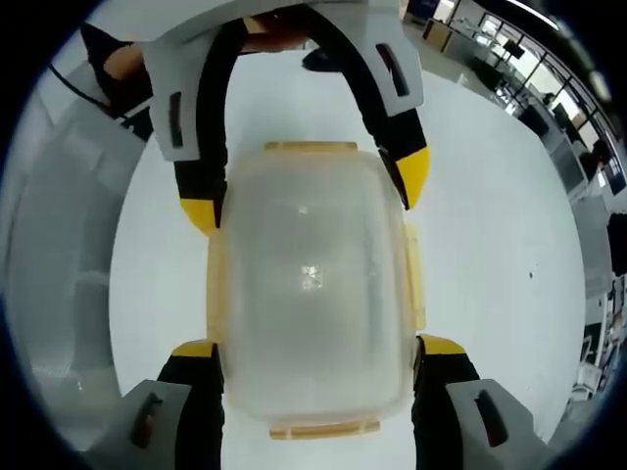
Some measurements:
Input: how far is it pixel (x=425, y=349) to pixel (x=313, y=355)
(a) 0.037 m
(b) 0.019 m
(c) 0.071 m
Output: (c) 0.071 m
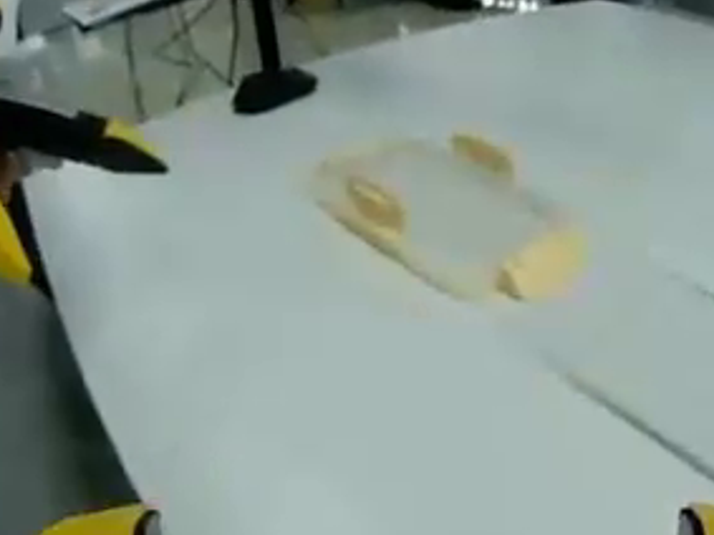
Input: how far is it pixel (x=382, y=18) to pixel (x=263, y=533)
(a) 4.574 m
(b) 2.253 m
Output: (a) 4.574 m
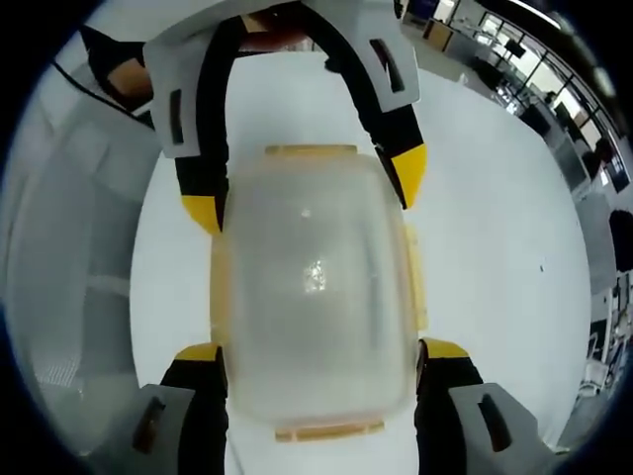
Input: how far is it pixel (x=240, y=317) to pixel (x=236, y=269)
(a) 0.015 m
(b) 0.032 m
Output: (b) 0.032 m
